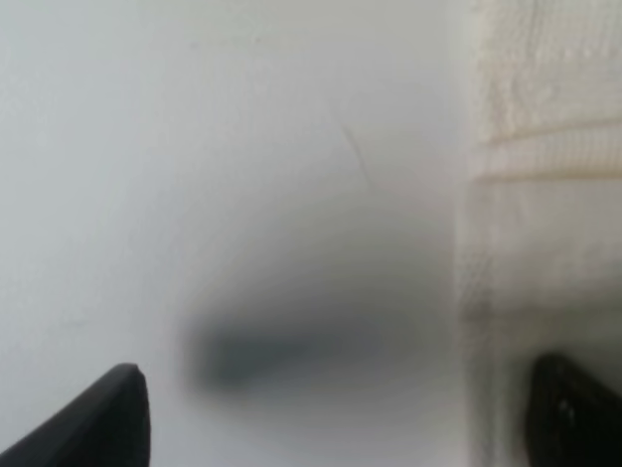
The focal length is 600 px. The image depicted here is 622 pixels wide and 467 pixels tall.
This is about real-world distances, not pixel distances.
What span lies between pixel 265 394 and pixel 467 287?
0.162ft

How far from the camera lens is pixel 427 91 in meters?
0.107

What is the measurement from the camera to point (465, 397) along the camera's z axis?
125 mm

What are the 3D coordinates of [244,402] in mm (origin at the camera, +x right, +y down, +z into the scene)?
(-15, 37, 133)

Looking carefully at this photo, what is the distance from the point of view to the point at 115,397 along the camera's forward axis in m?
0.093

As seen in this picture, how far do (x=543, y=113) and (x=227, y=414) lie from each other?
0.090 metres

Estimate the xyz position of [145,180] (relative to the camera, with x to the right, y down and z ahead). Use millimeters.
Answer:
(-32, -10, 118)

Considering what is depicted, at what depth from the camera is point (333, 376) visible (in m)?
0.129

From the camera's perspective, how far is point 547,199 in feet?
0.357

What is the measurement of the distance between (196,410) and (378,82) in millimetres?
81

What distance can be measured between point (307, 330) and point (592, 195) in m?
0.060

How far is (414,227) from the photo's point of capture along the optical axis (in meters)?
0.116

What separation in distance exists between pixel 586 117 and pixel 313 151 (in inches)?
1.88

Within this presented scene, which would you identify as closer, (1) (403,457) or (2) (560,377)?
(2) (560,377)

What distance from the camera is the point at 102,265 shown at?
125mm

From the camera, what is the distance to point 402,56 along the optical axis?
0.345 feet

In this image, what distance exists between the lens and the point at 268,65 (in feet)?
0.354

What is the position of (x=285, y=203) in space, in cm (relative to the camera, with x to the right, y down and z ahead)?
(-0.5, -0.6, 11.7)

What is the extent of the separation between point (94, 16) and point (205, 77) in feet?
0.071

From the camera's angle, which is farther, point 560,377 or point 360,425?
point 360,425
